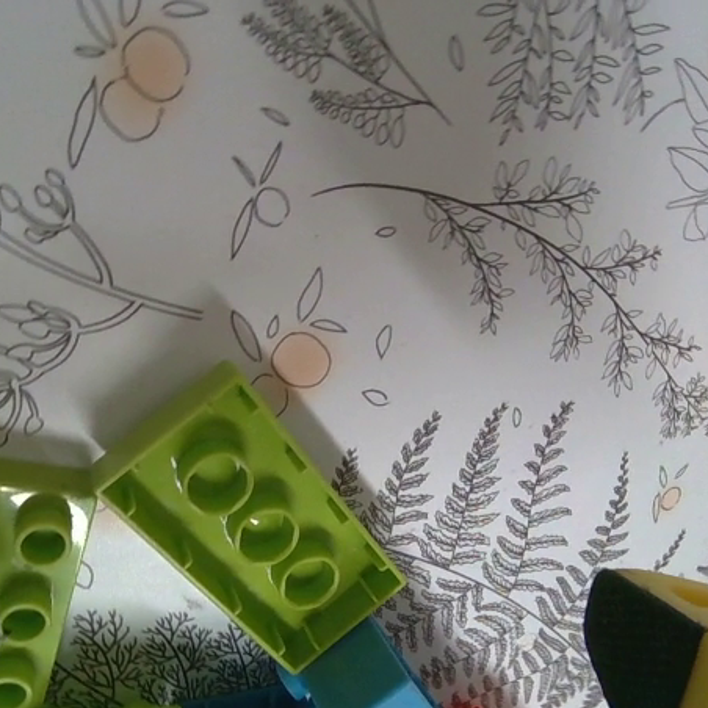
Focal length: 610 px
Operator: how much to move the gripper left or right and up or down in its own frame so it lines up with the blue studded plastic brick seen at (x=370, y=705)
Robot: Right by 17 millimetres and down by 39 millimetres
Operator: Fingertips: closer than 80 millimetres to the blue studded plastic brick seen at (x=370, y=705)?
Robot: Yes
